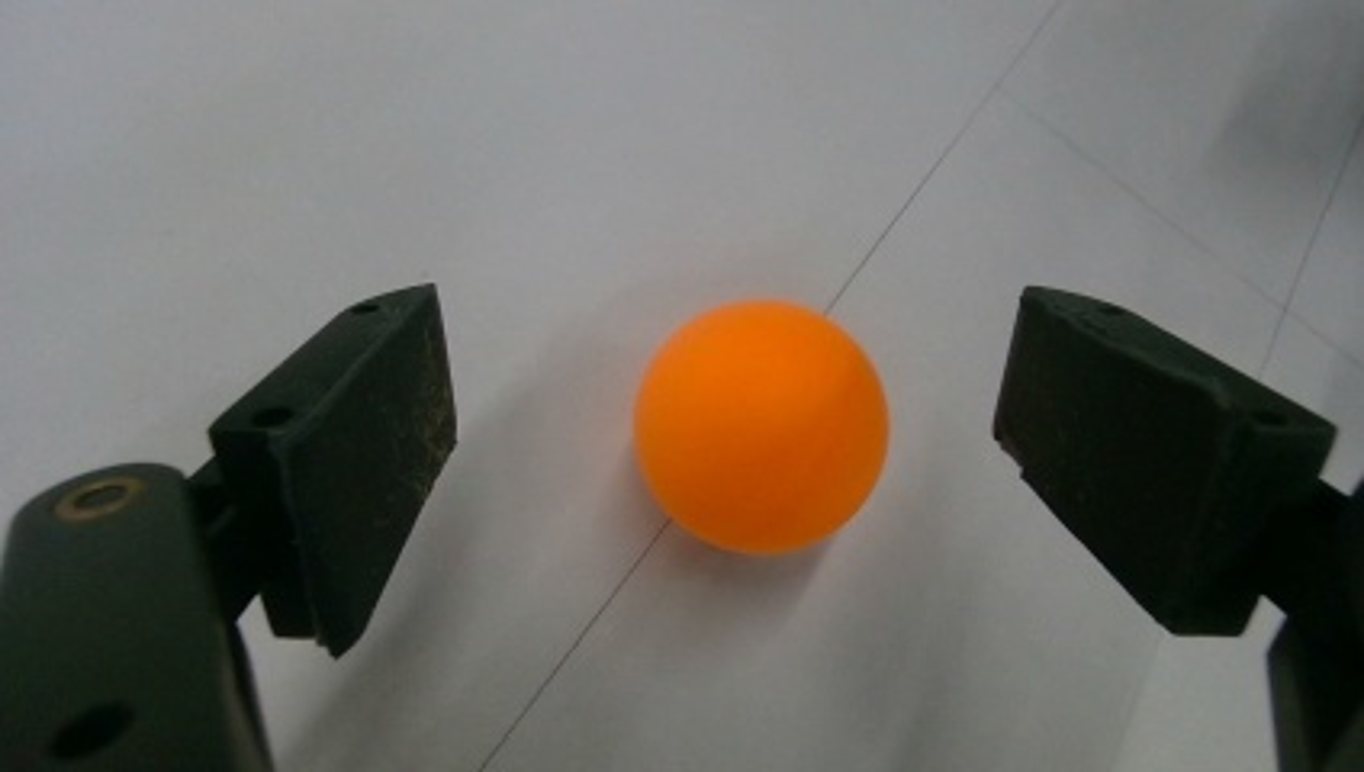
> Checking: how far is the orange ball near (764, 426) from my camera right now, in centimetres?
9.5cm
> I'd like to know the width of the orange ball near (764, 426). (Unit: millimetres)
38mm
